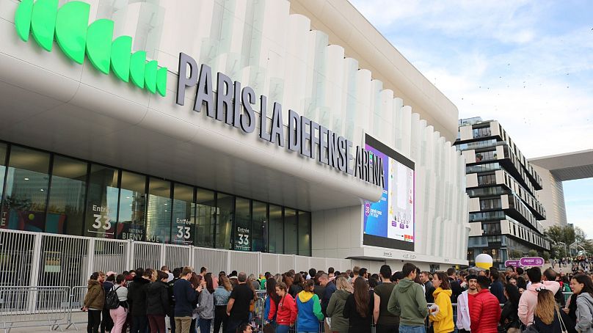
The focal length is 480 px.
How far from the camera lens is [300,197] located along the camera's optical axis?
24.6 meters

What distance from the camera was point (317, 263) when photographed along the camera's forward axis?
80.0ft

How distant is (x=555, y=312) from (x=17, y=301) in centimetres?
1133

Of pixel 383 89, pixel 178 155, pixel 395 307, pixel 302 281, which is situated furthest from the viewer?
pixel 383 89

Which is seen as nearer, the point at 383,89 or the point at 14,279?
the point at 14,279

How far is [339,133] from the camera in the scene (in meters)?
23.5

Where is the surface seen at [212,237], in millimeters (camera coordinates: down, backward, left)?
(3369, -22609, 3997)

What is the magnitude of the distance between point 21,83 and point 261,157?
8.59 meters

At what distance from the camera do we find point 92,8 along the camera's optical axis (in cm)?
1276

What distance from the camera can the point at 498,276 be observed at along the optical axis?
10.5 meters

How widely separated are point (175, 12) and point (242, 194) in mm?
11016

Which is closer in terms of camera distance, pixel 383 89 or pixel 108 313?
pixel 108 313

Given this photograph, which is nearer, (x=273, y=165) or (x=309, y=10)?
(x=273, y=165)

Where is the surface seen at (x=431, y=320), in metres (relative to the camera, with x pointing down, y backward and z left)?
(2.59, -8.00, -2.28)

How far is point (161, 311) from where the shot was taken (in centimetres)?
975

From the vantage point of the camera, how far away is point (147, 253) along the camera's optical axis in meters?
15.5

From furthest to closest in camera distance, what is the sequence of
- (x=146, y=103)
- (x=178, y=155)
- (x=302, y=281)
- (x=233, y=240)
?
(x=233, y=240) → (x=178, y=155) → (x=146, y=103) → (x=302, y=281)

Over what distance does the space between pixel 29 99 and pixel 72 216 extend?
6141mm

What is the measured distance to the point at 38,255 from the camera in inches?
498

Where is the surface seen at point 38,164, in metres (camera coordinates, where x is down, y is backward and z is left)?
(-0.06, -16.64, 9.03)

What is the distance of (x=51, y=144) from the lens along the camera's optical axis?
16172 millimetres

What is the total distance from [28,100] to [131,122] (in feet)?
8.55

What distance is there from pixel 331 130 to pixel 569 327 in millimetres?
16838
